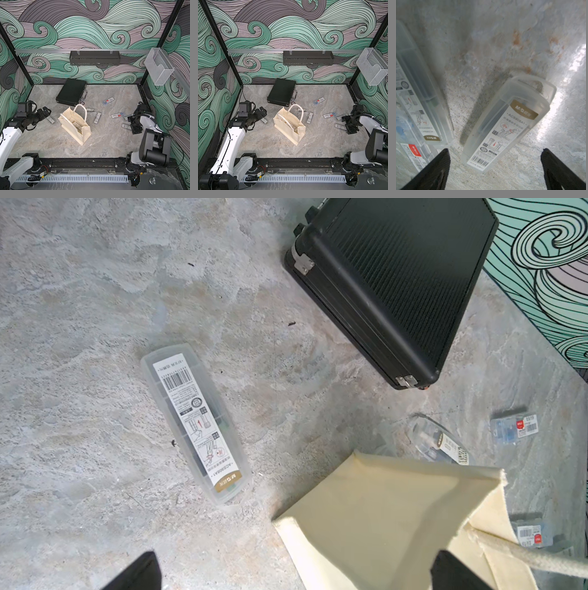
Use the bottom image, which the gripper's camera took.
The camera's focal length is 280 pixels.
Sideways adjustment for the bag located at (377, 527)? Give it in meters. right by 0.062 m
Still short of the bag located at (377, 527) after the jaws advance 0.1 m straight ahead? no
